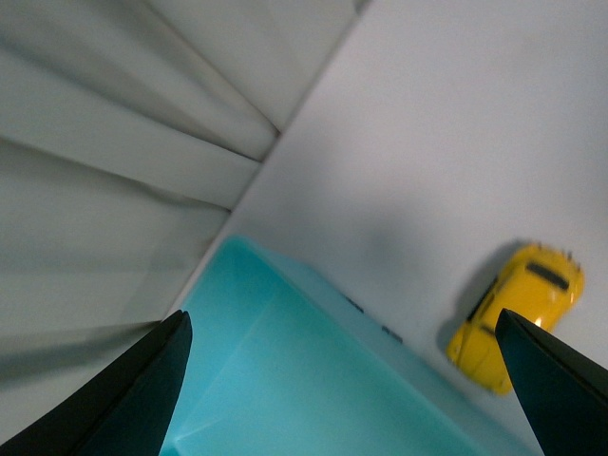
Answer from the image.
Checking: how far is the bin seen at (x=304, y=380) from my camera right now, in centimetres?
32
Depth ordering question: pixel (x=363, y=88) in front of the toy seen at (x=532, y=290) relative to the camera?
no
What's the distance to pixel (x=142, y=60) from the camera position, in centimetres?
22
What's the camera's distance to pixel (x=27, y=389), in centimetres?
29
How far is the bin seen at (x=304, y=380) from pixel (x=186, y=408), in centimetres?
12
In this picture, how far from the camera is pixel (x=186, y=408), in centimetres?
35
